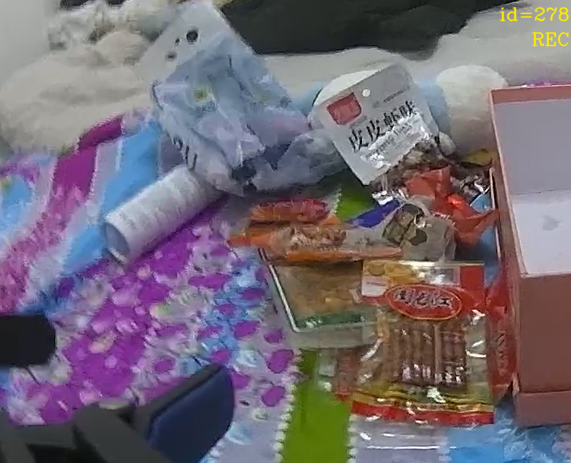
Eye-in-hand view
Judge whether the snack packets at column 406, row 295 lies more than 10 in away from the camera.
Yes
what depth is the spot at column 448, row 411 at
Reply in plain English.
I'd estimate 14.0 in.
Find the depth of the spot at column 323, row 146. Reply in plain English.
Around 24.4 in.
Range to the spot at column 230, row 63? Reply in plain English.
The camera is 28.1 in from the spot at column 230, row 63.
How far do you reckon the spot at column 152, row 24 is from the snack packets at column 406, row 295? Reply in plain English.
approx 39.6 in
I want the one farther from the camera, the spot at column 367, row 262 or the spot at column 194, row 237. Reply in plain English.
The more distant is the spot at column 194, row 237.
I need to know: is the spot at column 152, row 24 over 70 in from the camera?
No
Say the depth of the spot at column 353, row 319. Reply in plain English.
Somewhere near 16.2 in.
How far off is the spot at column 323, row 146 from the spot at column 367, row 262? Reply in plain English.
About 8.0 in.
